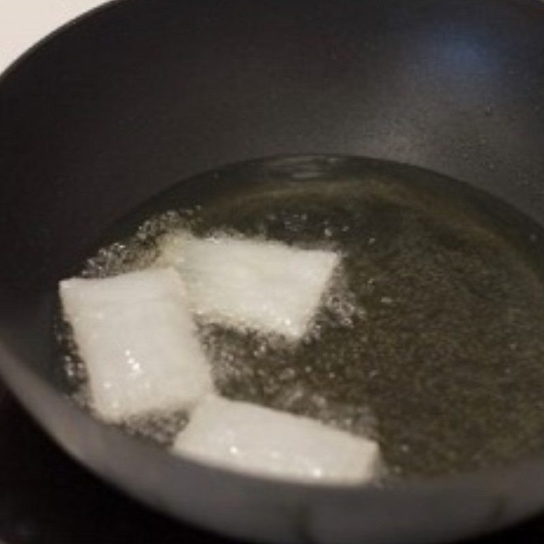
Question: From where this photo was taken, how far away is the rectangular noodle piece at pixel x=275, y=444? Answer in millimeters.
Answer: The distance from the camera to the rectangular noodle piece at pixel x=275, y=444 is 592 mm.

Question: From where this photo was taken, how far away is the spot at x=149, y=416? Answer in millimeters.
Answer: The distance from the camera to the spot at x=149, y=416 is 623 mm.

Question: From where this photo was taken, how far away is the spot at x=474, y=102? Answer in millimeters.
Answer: The distance from the camera to the spot at x=474, y=102 is 762 mm.

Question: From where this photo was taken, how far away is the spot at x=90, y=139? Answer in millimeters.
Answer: The distance from the camera to the spot at x=90, y=139 is 721 mm.

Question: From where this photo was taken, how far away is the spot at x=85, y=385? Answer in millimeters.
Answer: The distance from the camera to the spot at x=85, y=385 is 638 mm.

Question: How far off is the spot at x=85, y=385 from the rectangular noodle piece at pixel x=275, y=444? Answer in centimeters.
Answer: The segment joining the rectangular noodle piece at pixel x=275, y=444 and the spot at x=85, y=385 has a length of 8.8 cm.

